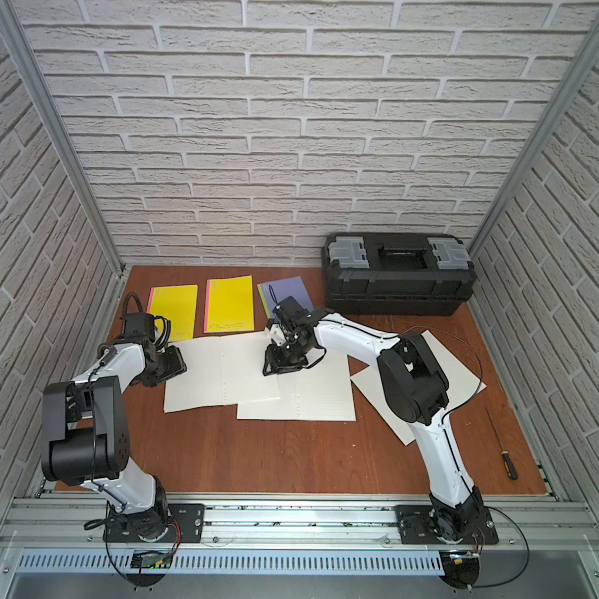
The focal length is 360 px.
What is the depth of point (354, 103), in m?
0.859
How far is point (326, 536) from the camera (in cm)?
74.8
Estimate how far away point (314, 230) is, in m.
1.160
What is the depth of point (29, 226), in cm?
81.3
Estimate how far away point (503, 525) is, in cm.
77.3
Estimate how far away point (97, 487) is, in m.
0.518
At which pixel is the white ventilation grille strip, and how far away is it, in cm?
(103, 562), 71.3 cm
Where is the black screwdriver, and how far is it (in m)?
(508, 463), 0.831 m
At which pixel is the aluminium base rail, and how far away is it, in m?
(232, 523), 0.772 m
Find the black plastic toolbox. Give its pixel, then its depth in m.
(365, 273), 0.987 m
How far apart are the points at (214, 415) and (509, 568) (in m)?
0.692
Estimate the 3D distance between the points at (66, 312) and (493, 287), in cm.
124.4
